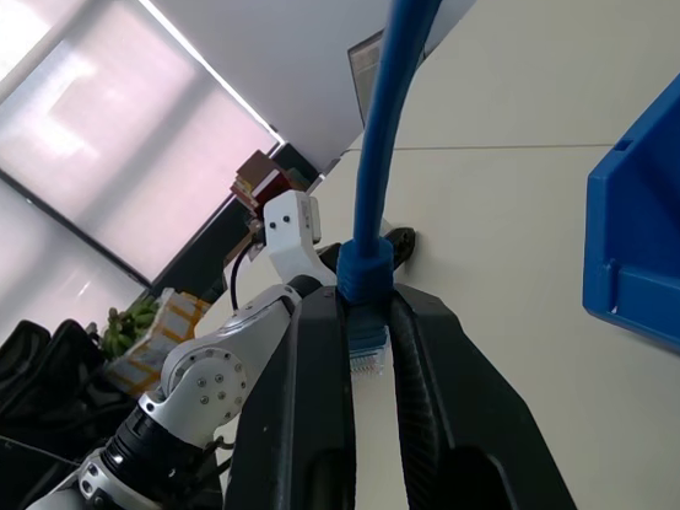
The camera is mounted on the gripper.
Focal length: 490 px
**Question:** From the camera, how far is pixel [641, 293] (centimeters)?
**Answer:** Approximately 19.4 centimeters.

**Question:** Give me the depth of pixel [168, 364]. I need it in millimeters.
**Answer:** About 298 millimeters.

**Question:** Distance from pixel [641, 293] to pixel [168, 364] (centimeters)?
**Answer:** Close to 25.4 centimeters.

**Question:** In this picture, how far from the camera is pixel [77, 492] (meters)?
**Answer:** Approximately 0.287 meters.

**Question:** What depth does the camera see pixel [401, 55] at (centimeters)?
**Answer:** Estimated at 6.3 centimeters.

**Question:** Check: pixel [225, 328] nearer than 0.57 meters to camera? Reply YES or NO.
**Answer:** YES

